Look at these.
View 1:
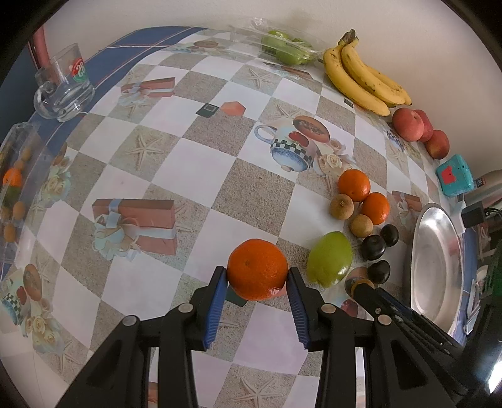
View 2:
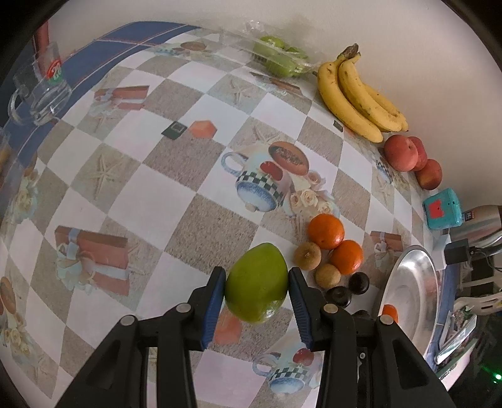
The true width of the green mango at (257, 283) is 48 millimeters.
